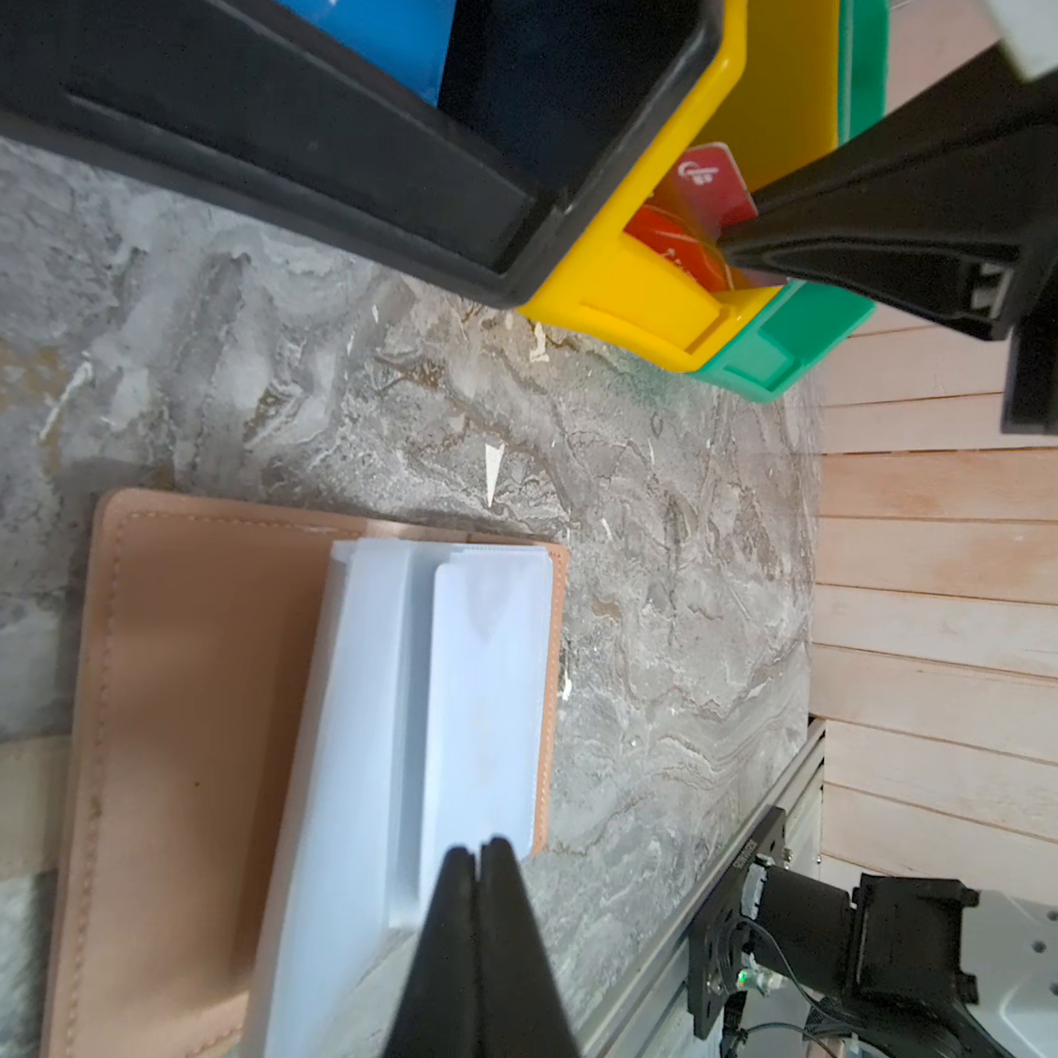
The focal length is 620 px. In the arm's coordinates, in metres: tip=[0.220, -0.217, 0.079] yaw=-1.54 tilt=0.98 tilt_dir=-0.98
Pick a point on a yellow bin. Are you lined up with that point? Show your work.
Yellow bin: at (613, 293)
Where the gripper would land if lowered straight down: (294, 786)
Gap right in the picture ≈ 0.089 m
Gap up in the picture ≈ 0.110 m
Picture right, in the arm's axes = (cos(yaw), sin(yaw)) = (cos(-1.54), sin(-1.54)) = (0.031, -1.000)
Picture up, in the arm's axes = (-sin(yaw), cos(yaw)) = (1.000, 0.031)
Move = gap right * picture right + gap up * picture up = 0.089 * (0.031, -1.000) + 0.110 * (1.000, 0.031) = (0.113, -0.086) m
Target = tip + move = (0.220, -0.217) + (0.113, -0.086) = (0.333, -0.303) m
Distance to move = sqrt(0.113^2 + (-0.086)^2) = 0.142 m
Lined up (within 0.02 m)? 0.142 >= 0.02, so no
